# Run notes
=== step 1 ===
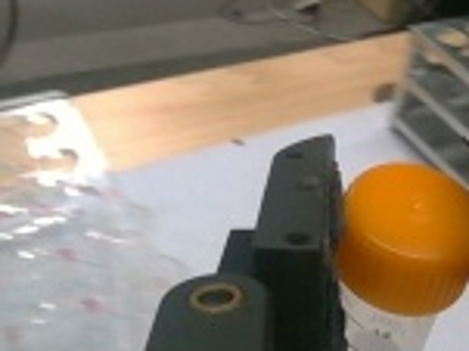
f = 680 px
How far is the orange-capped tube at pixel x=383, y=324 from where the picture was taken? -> Roughly 10.3cm from the viewpoint.
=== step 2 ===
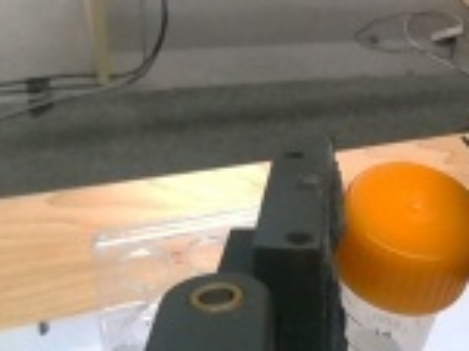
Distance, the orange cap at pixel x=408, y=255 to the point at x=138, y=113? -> Approximately 148.0cm.
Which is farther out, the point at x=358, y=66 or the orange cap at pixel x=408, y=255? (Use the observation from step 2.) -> The point at x=358, y=66 is the farther one.
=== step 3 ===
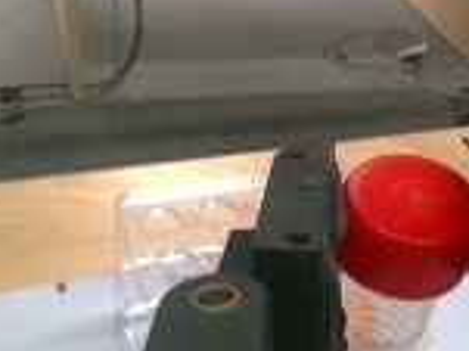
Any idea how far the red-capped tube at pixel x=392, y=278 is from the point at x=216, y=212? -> Around 18.6cm.
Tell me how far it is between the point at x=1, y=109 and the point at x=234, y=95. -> About 53.4cm.
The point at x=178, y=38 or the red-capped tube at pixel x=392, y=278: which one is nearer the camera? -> That would be the red-capped tube at pixel x=392, y=278.
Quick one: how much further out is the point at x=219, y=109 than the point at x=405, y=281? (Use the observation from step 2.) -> Something like 148.6cm.
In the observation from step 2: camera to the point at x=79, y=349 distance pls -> Roughly 29.2cm.
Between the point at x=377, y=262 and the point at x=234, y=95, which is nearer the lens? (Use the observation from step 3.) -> The point at x=377, y=262 is the nearer one.
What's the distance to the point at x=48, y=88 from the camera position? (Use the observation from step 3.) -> Looks like 166.0cm.
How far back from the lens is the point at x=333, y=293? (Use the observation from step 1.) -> It's 8.4cm away.
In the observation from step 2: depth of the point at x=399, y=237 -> 9.3cm.
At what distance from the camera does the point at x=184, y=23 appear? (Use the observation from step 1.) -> It's roughly 187.6cm from the lens.
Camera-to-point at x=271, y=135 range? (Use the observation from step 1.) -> Close to 40.7cm.
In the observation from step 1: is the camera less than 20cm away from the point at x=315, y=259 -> yes
